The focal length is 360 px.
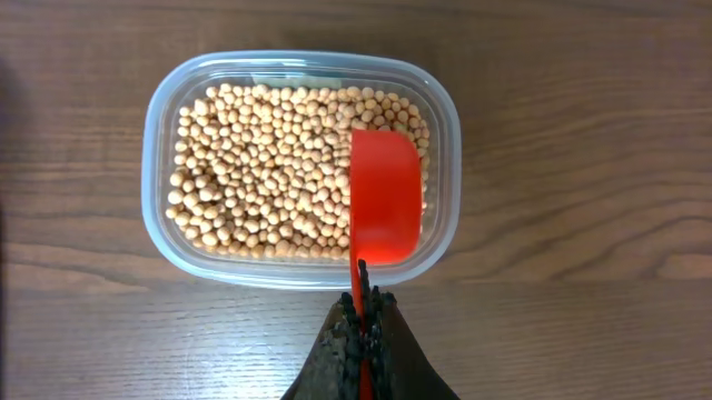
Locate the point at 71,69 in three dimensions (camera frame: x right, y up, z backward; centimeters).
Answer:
(-19.5, 8.9, -24.8)

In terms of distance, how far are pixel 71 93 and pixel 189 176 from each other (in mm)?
138

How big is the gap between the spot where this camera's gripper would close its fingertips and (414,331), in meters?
0.18

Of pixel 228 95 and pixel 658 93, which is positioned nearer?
pixel 228 95

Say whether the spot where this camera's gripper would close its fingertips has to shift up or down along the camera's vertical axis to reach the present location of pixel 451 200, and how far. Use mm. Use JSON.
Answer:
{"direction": "up", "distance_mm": 33}

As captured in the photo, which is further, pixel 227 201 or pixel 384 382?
pixel 227 201

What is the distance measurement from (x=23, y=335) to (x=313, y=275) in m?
0.22

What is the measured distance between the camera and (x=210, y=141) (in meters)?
0.20

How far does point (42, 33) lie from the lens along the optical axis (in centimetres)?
24.8

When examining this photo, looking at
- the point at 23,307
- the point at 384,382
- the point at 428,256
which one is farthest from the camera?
the point at 23,307

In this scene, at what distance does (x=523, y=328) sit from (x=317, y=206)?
17.6 cm

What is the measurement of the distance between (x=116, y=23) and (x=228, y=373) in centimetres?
25.7

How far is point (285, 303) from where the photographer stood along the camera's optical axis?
0.25 meters

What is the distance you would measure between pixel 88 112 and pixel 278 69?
0.16 meters

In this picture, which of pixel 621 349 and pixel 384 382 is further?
pixel 621 349

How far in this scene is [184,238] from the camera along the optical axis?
185mm

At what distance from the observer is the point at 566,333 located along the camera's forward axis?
25.8 centimetres

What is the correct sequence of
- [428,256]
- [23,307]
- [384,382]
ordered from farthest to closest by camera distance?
[23,307] → [428,256] → [384,382]

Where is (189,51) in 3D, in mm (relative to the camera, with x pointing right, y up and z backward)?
(-114, 103, -252)

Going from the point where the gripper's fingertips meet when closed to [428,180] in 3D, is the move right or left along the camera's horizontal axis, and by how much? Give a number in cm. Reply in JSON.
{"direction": "right", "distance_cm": 4.2}

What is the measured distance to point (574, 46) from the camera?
10.33 inches

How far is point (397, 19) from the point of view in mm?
257

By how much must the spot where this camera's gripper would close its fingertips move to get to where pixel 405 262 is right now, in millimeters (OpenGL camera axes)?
(28, 1, -93)

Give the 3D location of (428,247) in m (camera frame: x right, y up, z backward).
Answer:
(0.039, -0.025, -0.187)

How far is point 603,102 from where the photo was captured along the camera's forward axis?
0.861 feet

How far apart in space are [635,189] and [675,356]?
12.4 centimetres

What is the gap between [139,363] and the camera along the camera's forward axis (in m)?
0.25
